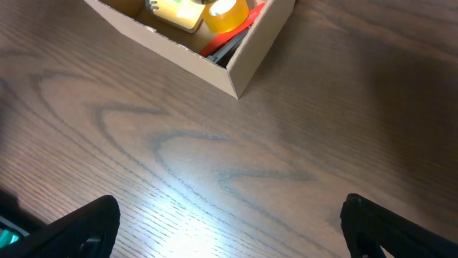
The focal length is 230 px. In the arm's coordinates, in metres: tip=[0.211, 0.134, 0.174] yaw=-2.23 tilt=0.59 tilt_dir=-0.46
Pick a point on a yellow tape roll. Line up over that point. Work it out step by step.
Yellow tape roll: pixel (226, 11)
Going straight down, the gripper lands at: (247, 180)
Gap right in the image ~ -0.019 m
Gap up in the image ~ 0.186 m
Image right, in the arm's axes = (cos(yaw), sin(yaw)) = (cos(-2.23), sin(-2.23)) = (-0.612, -0.790)
Image up, in the arm's axes = (-sin(yaw), cos(yaw)) = (0.790, -0.612)
Move = gap right * image right + gap up * image up = -0.019 * (-0.612, -0.790) + 0.186 * (0.790, -0.612) = (0.159, -0.099) m
Target = tip + move = (0.211, 0.134) + (0.159, -0.099) = (0.370, 0.035) m
Distance to move = sqrt(0.159**2 + (-0.099)**2) = 0.187 m
Lined up to begin with (within 0.02 m)? 0.187 >= 0.02, so no
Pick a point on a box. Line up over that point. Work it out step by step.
Box: pixel (142, 31)
Going straight down, the gripper lands at: (247, 180)
Gap right in the image ~ -0.096 m
Gap up in the image ~ 0.146 m
Image right, in the arm's axes = (cos(yaw), sin(yaw)) = (cos(-2.23), sin(-2.23)) = (-0.612, -0.790)
Image up, in the arm's axes = (-sin(yaw), cos(yaw)) = (0.790, -0.612)
Move = gap right * image right + gap up * image up = -0.096 * (-0.612, -0.790) + 0.146 * (0.790, -0.612) = (0.174, -0.014) m
Target = tip + move = (0.211, 0.134) + (0.174, -0.014) = (0.385, 0.120) m
Distance to move = sqrt(0.174**2 + (-0.014)**2) = 0.175 m
Lined up to begin with (within 0.02 m)? 0.175 >= 0.02, so no
